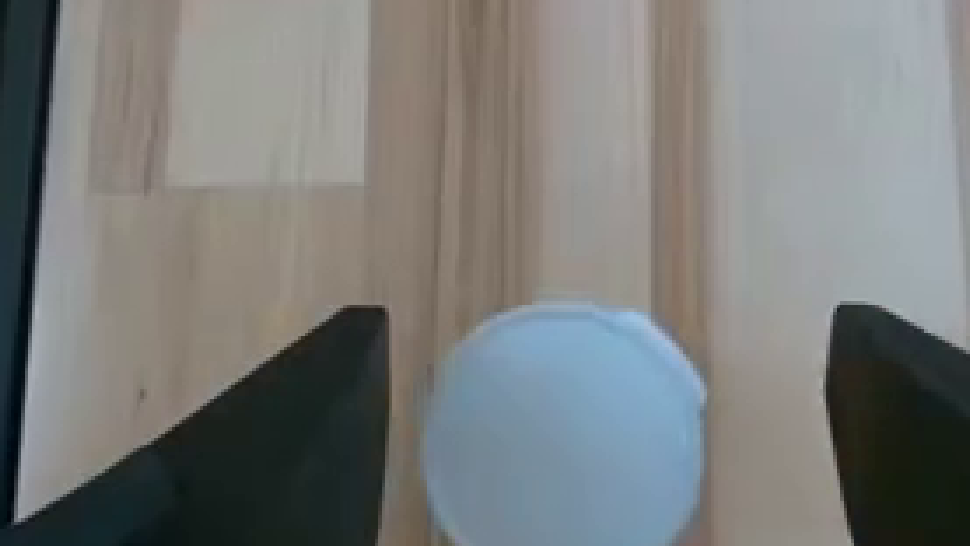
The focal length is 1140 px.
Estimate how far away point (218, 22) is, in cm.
18.6
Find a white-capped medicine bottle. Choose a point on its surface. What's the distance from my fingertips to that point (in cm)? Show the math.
Where the fingertips would meet: pixel (593, 350), depth ≈ 10.9 cm
White-capped medicine bottle: pixel (565, 446), depth ≈ 10.0 cm
Ahead = object depth − fingertip depth = 10.0 − 10.9 = -0.9 cm
Right of the fingertips ≈ -0.3 cm
Down from the fingertips ≈ 0.7 cm
Total distance = √(ahead² + right² + down²) = √((-0.9)² + (-0.3)² + 0.7²) = 1.2 cm
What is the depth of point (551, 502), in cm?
10.0
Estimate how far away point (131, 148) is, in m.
0.184
